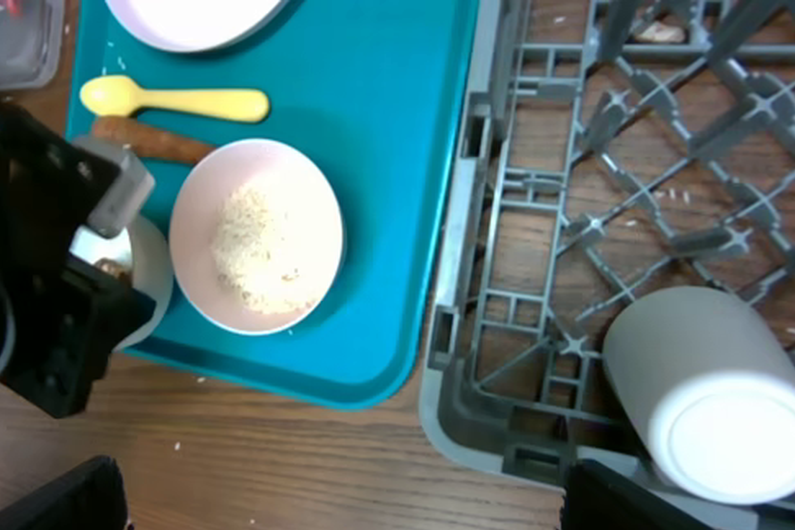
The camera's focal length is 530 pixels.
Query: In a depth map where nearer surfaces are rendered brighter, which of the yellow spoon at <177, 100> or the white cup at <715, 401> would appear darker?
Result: the yellow spoon
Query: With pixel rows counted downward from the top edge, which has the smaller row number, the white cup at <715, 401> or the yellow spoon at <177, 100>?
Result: the yellow spoon
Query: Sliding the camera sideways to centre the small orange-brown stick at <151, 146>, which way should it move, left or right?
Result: left
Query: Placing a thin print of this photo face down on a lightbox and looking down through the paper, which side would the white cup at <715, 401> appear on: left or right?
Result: left
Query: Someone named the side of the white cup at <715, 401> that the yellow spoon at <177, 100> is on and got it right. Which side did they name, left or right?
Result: left
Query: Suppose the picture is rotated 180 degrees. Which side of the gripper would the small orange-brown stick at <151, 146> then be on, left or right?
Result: right
